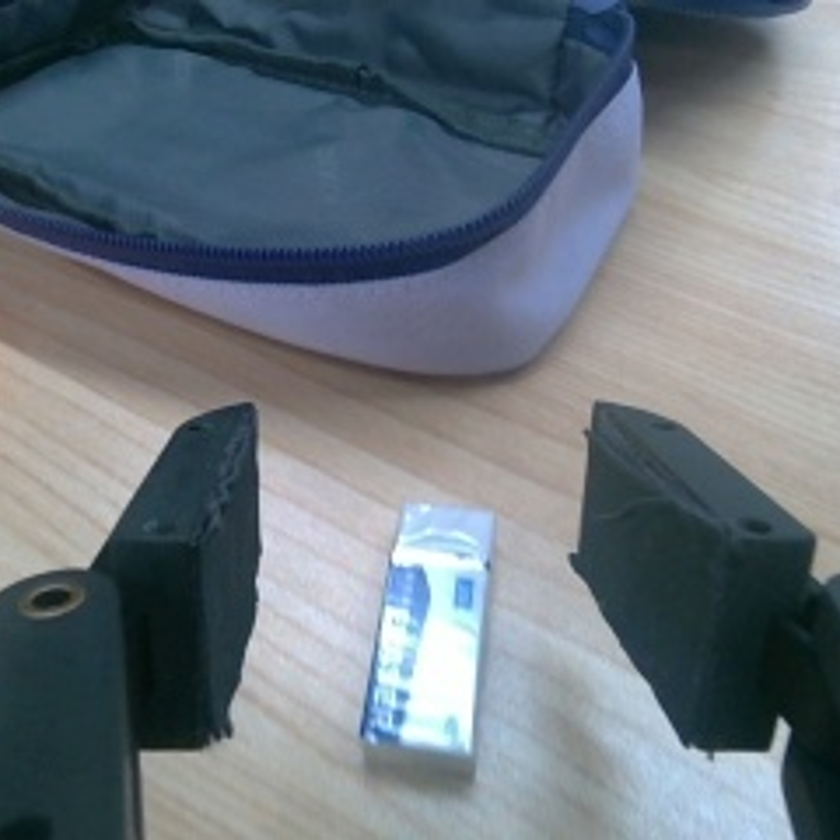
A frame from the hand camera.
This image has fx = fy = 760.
Q1. What is the longest measurement of the small wrapped eraser? Round it. Tell me briefly.
A1. 4 centimeters.

